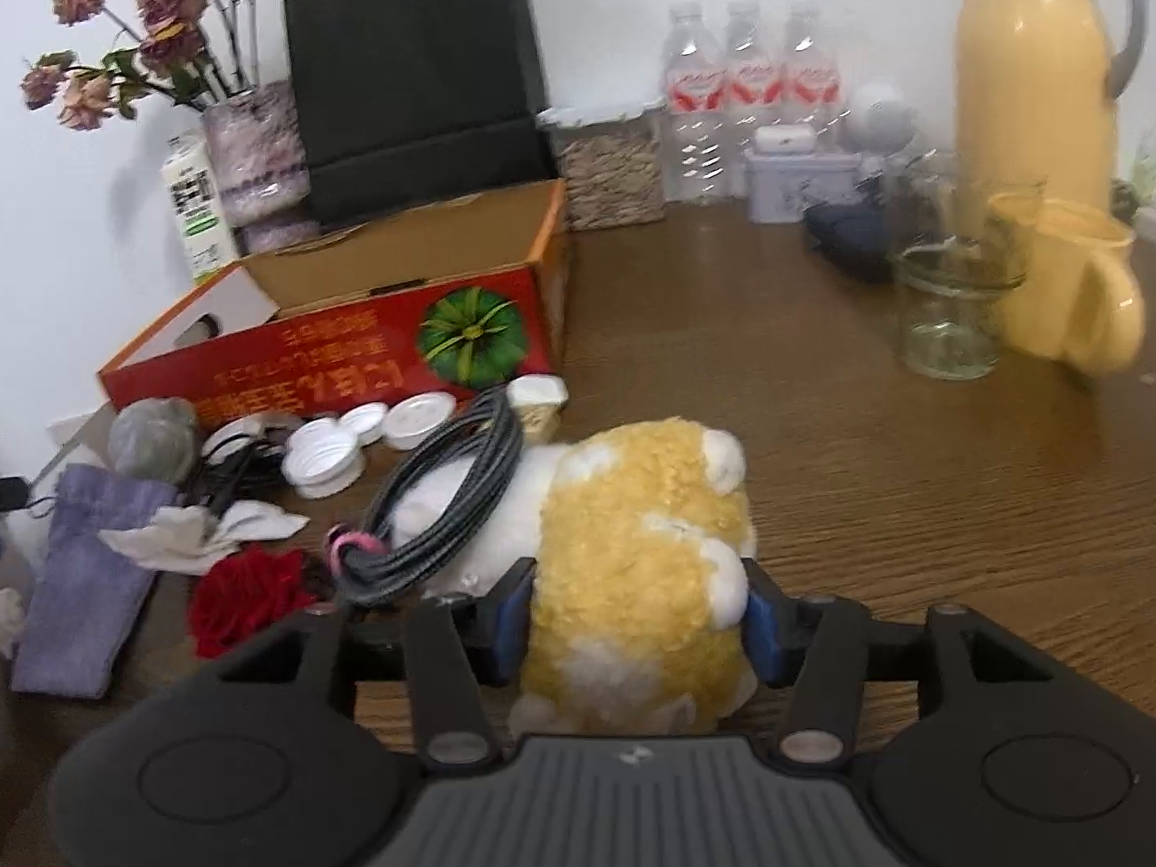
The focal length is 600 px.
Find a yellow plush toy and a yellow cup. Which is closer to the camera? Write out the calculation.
Yellow plush toy: pixel (647, 532), depth ≈ 11.4 cm
Yellow cup: pixel (1078, 303), depth ≈ 25.3 cm
Depths: 11.4 < 25.3
Closer: yellow plush toy
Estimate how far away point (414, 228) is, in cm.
47.4
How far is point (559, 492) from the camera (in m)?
0.127
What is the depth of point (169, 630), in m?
0.195
